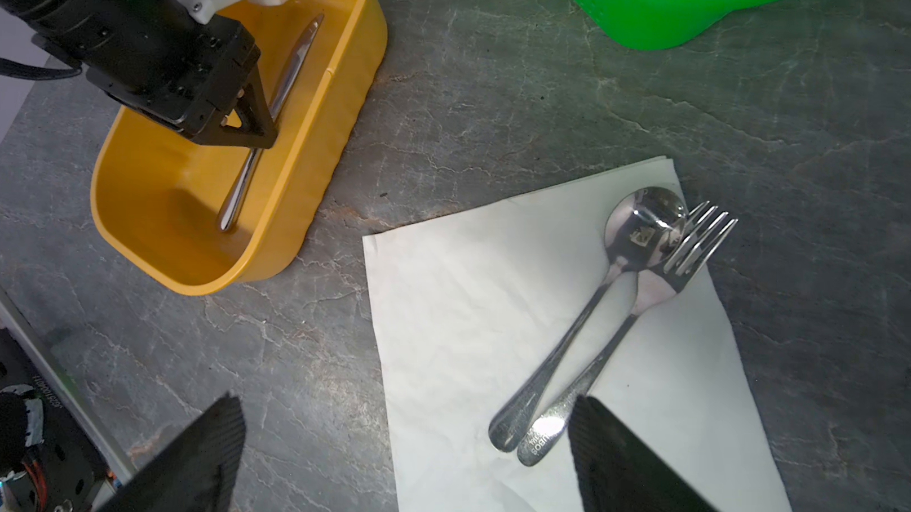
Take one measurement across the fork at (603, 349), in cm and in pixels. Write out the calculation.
True size ≈ 16.9 cm
Edge pixels: (516, 454), (719, 211)
Apparent size = √((719 − 516)² + (454 − 211)²) = 317 px
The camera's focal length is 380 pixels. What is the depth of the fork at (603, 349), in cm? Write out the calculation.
Distance = focal length × true size ÷ apparent size = 380 × 16.9 ÷ 317 = 20.3 cm
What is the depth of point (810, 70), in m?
0.21
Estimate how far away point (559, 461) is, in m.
0.21
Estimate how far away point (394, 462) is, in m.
0.23
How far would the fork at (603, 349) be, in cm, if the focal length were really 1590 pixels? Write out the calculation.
Distance = focal length × true size ÷ apparent size = 1590 × 16.9 ÷ 317 = 84.8 cm
